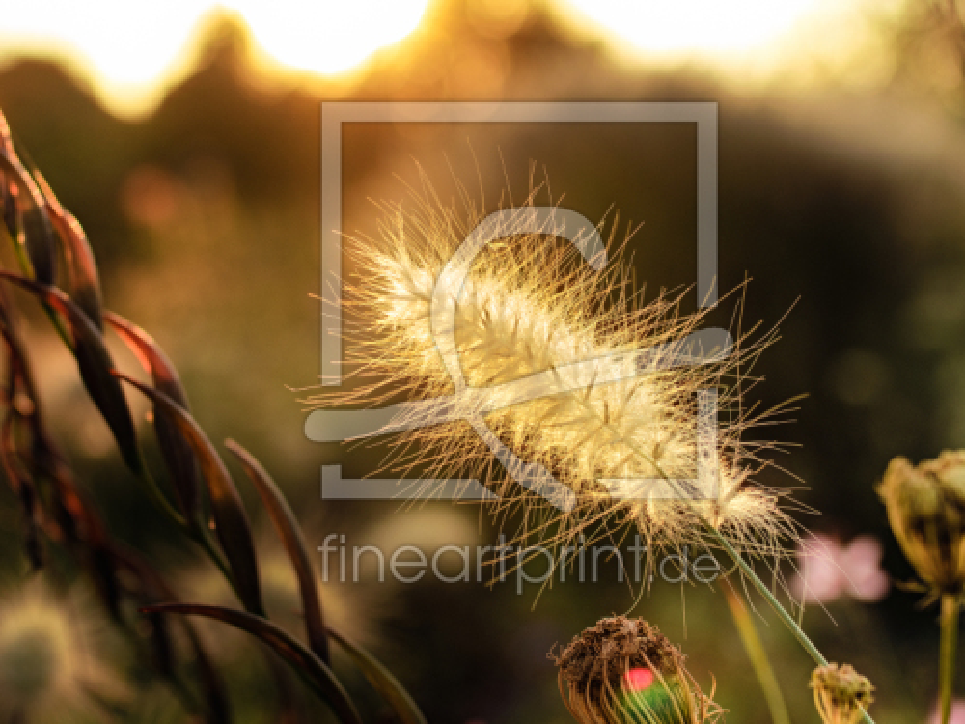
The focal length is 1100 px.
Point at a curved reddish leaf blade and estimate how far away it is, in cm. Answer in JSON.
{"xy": [309, 676], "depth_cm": 20.8}
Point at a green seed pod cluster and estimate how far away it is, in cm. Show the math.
Position in the image: (944, 516)
Edge pixels: (937, 458), (954, 595)
Size in pixels = √((954 − 937)² + (595 − 458)²) = 138 px
Physical size ≈ 2.4 cm
Distance = focal length × physical size ÷ size in pixels = 1100 × 2.4 ÷ 138 = 19.1 cm
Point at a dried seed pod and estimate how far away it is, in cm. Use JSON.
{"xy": [641, 703], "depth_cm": 21.1}
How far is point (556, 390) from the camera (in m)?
0.231
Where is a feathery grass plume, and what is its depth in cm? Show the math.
Position in the image: (551, 379)
Edge pixels: (350, 251), (790, 522)
Size in pixels = √((790 − 350)² + (522 − 251)²) = 517 px
Physical size ≈ 11.5 cm
Distance = focal length × physical size ÷ size in pixels = 1100 × 11.5 ÷ 517 = 24.5 cm
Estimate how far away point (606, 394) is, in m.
0.233
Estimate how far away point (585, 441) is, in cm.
23.0
